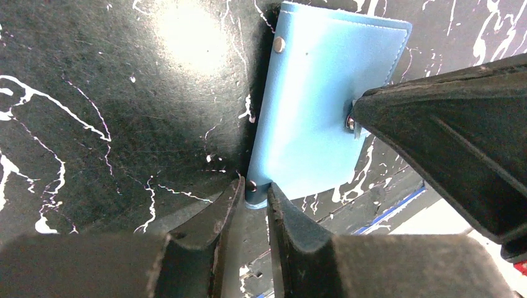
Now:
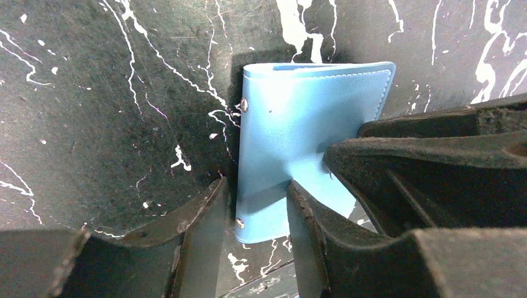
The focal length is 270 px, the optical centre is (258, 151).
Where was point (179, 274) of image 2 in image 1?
on the gripper
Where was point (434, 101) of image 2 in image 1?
[442, 71]
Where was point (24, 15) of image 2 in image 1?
out of view
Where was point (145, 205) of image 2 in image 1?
[208, 157]
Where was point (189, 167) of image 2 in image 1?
[253, 119]
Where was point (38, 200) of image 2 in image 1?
[113, 146]
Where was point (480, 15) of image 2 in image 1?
out of view
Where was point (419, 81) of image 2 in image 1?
[436, 50]
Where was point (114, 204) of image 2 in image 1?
[181, 155]
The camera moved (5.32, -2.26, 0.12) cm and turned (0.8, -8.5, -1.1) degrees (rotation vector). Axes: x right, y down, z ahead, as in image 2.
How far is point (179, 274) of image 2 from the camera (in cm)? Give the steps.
Same point in image 1: it moves with the camera, so can't triangulate
Depth by eye: about 6.2 cm
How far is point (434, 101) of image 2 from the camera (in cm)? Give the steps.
Same point in image 1: (442, 71)
Lens distortion: small
Without the rotation = (442, 71) rotated by (-0.8, 8.5, 1.1) degrees = (509, 70)
Disparity in x = 509 - 434 = 75 px
Pixels from centre = 509 - 258 = 251 px
Depth = (focal length * move right - pixels from centre * move ahead) / disparity = (270 * 5.32 - 251 * 0.12) / 75 = (1436.4 - 30.12) / 75 = 1406.28 / 75 = 18.8 cm
